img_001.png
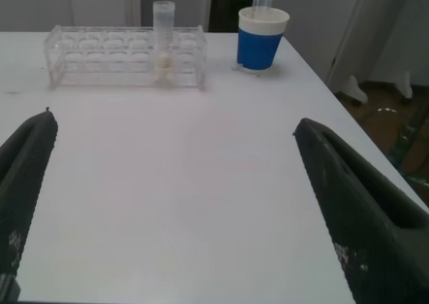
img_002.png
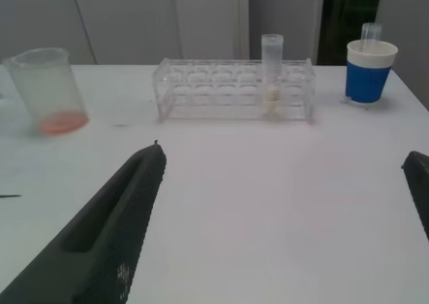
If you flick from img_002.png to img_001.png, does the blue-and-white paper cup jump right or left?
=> Left
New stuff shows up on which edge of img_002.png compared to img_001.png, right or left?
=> Left
